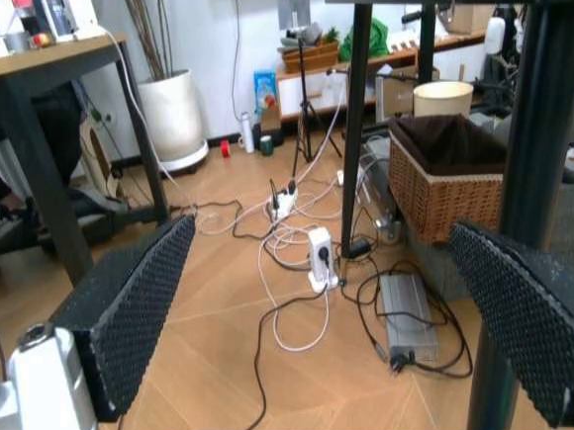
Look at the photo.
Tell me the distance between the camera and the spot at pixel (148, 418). around 0.926m
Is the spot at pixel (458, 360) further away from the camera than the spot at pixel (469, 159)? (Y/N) N
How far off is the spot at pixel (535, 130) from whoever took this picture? around 0.287m
